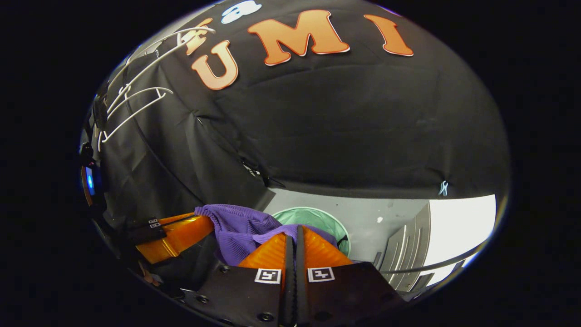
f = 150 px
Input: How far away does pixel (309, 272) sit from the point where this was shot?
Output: The image puts pixel (309, 272) at a depth of 6.4 cm.
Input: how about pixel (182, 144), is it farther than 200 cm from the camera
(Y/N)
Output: N
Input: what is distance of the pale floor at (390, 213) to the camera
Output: From the lens, the pale floor at (390, 213) is about 92.2 cm away.
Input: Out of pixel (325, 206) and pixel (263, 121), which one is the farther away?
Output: Between pixel (325, 206) and pixel (263, 121), the one lying at greater depth is pixel (325, 206).
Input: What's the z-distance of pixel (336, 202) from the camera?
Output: Pixel (336, 202) lies at roughly 117.0 cm from the camera.
